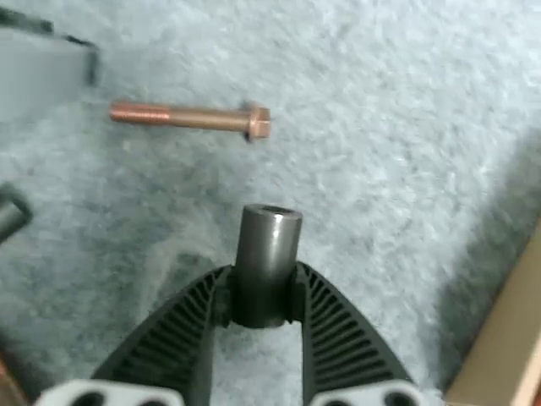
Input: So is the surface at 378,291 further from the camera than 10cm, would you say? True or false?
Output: true
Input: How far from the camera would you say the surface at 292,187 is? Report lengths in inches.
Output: Close to 7.4in.
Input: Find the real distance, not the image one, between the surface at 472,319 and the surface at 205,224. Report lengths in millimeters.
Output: Straight line: 130mm.
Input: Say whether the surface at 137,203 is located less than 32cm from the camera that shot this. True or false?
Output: true
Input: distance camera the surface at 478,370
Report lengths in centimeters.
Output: Roughly 15.2cm.
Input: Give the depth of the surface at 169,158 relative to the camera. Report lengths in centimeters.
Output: 18.2cm from the camera.
